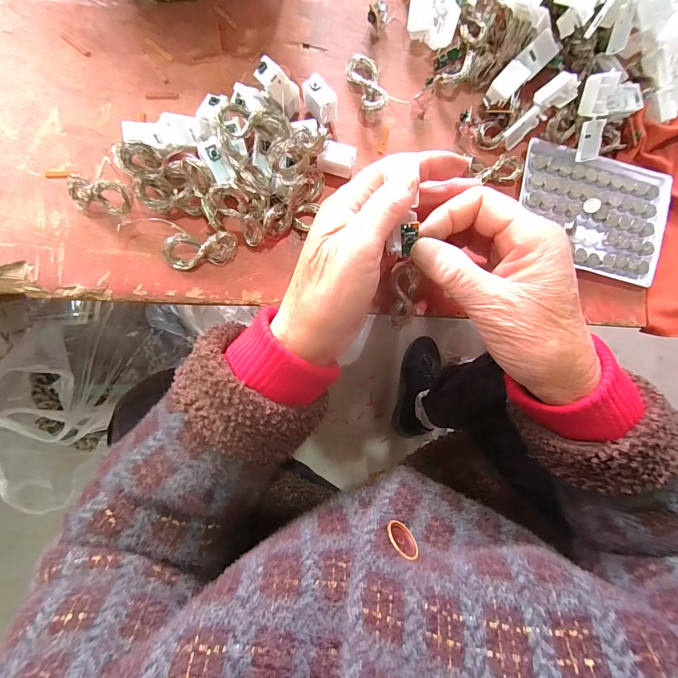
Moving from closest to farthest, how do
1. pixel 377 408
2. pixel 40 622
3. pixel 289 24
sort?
pixel 40 622
pixel 289 24
pixel 377 408

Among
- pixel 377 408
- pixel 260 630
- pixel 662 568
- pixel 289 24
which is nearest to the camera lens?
pixel 260 630

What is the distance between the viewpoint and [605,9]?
0.227m

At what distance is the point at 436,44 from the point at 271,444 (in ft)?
1.045

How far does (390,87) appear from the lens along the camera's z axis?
257 mm

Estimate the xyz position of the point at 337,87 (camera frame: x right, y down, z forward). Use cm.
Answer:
(-0.1, -19.2, 25.4)

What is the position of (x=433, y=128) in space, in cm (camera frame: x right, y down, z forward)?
(7.4, -16.5, 26.1)

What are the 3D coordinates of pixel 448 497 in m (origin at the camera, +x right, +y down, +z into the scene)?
(0.080, 0.117, 0.241)

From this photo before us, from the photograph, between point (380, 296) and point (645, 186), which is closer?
point (380, 296)

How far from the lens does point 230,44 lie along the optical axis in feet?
0.802

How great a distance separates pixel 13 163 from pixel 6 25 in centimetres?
9.9

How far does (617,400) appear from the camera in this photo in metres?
0.179

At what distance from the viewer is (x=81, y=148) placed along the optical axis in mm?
229

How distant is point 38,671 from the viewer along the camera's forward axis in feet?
0.505

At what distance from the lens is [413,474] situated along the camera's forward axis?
242 mm

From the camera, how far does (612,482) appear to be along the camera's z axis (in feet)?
0.637

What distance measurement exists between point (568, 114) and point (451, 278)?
196 millimetres

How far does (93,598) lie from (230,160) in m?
0.268

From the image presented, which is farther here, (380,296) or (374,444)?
(374,444)

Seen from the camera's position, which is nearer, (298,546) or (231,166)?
(298,546)

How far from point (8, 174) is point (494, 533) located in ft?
1.375

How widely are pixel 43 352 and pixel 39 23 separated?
0.416 meters

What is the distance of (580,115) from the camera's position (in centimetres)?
25.2
